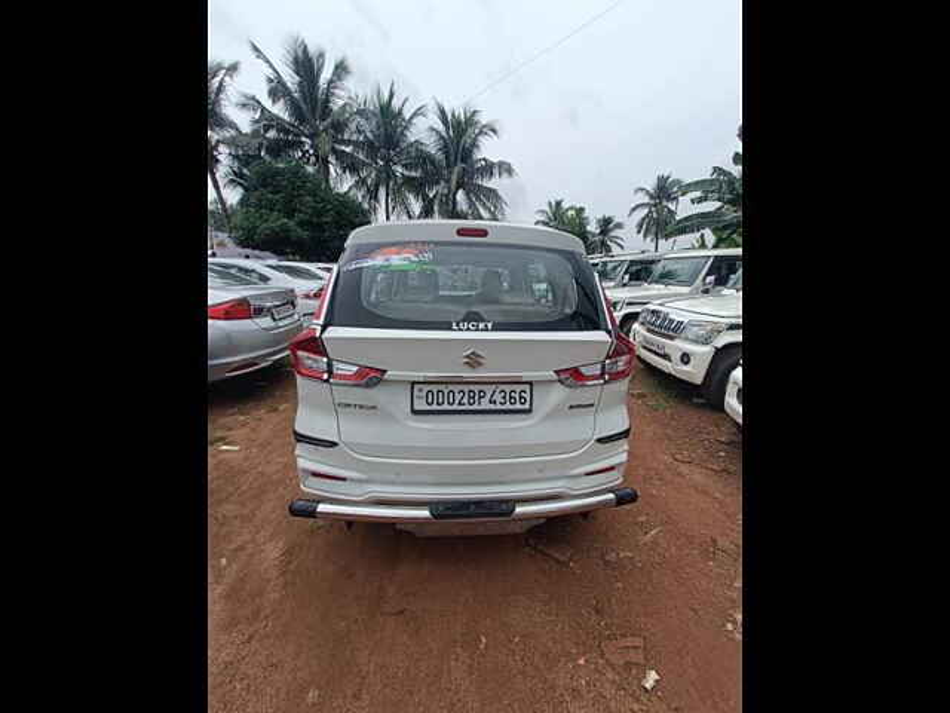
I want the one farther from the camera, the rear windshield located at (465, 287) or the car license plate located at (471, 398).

The rear windshield, by depth.

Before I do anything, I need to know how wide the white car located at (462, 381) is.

Close to 1.45 metres.

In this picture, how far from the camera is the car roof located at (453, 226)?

About 2.02 metres.

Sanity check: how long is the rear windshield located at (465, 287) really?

I make the rear windshield located at (465, 287) about 1.24 metres.

